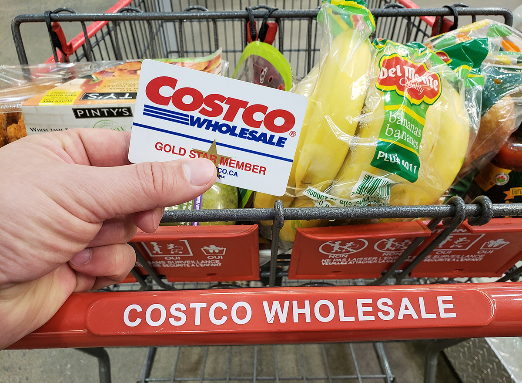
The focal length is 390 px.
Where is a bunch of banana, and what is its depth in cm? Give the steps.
Location: (326, 122)
Opposite edges: (282, 238), (358, 32)
Apparent size = sqrt((358 - 282)^2 + (238 - 32)^2) = 220 px
Real size: about 16.8 cm
Depth = focal length * real size / apparent size = 390 * 16.8 / 220 = 29.8 cm
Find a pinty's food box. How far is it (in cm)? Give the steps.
Location: (98, 98)
Opposite edges: (25, 121), (221, 59)
Apparent size = sqrt((221 - 25)^2 + (121 - 59)^2) = 206 px
Real size: about 19.8 cm
Depth = focal length * real size / apparent size = 390 * 19.8 / 206 = 37.5 cm
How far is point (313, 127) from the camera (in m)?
0.294
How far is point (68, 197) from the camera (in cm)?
22.2
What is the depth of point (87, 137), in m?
0.282
